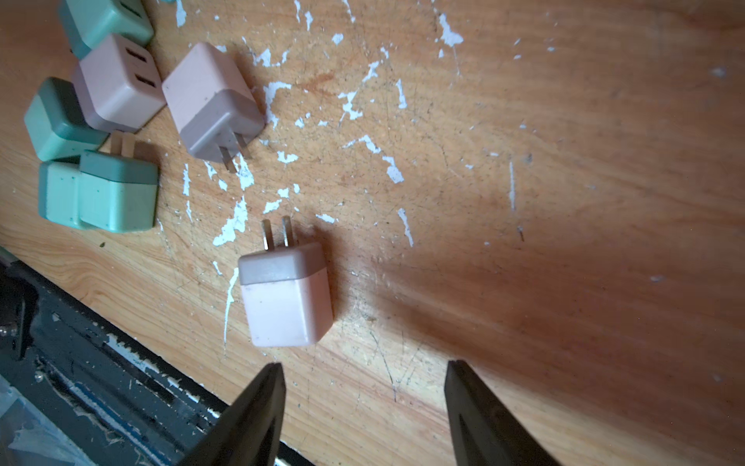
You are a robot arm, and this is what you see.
Prompt: Quick check: fingertips to the teal plug @ (60,133), along the approach axis, how far?
Response: 4.9 inches

Prompt: Side of the teal plug @ (60,133) with respect to the end effector: left or right?
Response: Left

Prompt: In the camera's picture, would you move the gripper up or down to point at the teal plug @ (60,133)?
Response: Up

